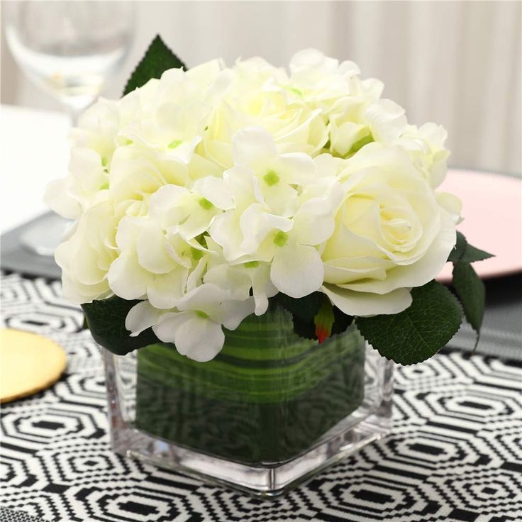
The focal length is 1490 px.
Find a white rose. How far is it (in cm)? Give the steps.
Pixel: (384, 235)
Edges: (369, 314), (400, 150)
Span in pixels = √((400 - 369)² + (314 - 150)²) = 167 px
True span ≈ 7.9 cm
Depth = focal length × true span / span in pixels = 1490 × 7.9 / 167 = 70.5 cm
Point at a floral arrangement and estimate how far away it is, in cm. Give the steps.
Pixel: (262, 210)
Edges: (50, 186), (486, 253)
Span in pixels = √((486 - 50)² + (253 - 186)²) = 441 px
True span ≈ 21.1 cm
Depth = focal length × true span / span in pixels = 1490 × 21.1 / 441 = 71.3 cm
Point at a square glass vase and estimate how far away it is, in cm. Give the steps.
Pixel: (250, 405)
Edges: (110, 415), (391, 394)
Span in pixels = √((391 - 110)² + (415 - 394)²) = 282 px
True span ≈ 14.6 cm
Depth = focal length × true span / span in pixels = 1490 × 14.6 / 282 = 77.1 cm
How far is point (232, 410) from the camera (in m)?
0.754
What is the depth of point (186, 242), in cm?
69.3
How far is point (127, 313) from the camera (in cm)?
72.7
